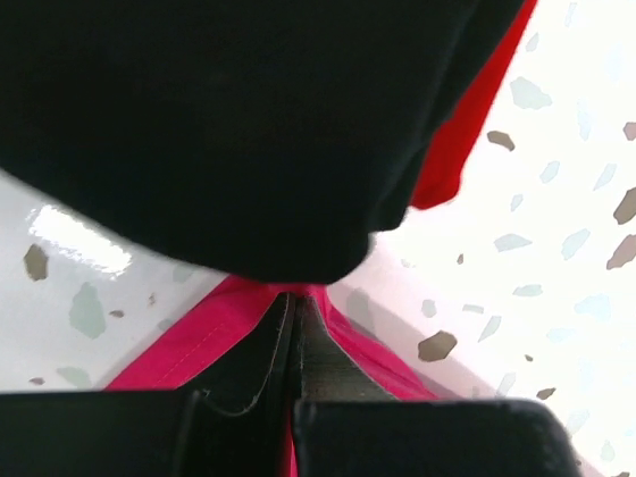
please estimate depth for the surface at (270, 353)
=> 9.3 centimeters
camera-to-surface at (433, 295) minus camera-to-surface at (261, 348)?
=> 10.0 centimeters
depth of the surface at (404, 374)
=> 20.3 centimeters
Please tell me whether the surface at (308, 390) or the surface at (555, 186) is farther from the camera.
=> The surface at (555, 186)
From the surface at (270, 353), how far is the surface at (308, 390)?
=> 2.1 centimeters
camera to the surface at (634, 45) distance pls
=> 18.7 centimeters
